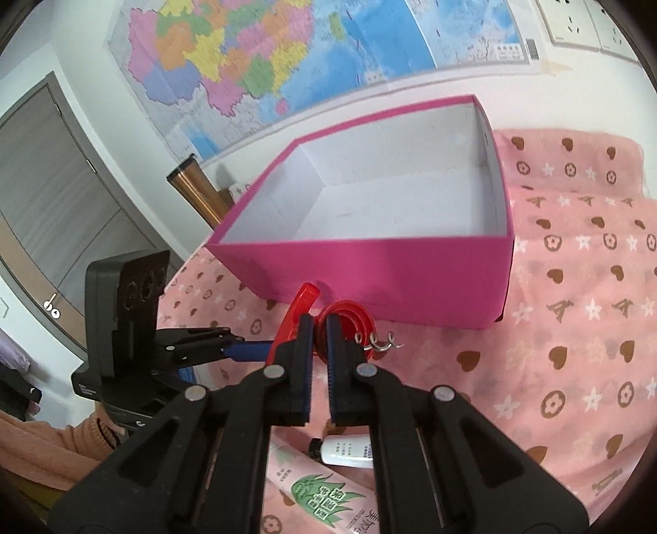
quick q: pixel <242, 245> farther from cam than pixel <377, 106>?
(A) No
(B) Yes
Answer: (A)
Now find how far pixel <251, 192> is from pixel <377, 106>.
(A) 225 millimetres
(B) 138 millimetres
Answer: (A)
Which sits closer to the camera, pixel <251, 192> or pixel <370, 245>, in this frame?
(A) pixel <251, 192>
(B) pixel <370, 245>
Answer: (B)
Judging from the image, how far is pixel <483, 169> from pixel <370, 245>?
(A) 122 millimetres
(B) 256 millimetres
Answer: (B)
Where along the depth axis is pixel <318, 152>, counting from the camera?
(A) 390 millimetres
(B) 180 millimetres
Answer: (A)
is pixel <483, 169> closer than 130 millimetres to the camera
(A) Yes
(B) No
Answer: (B)
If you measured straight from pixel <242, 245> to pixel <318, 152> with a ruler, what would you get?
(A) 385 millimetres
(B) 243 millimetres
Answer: (B)
